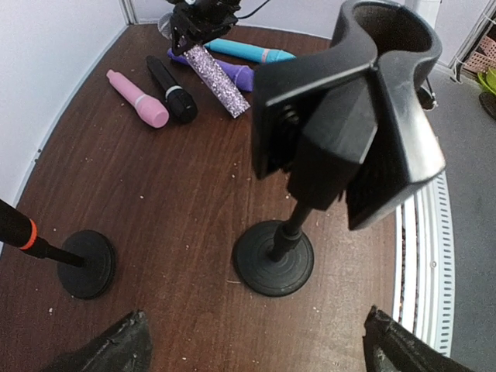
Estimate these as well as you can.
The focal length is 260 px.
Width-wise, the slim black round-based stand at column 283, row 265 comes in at 4.3 inches.
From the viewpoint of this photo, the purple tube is 17.8 inches away.
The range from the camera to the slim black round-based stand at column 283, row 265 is 13.4 inches.
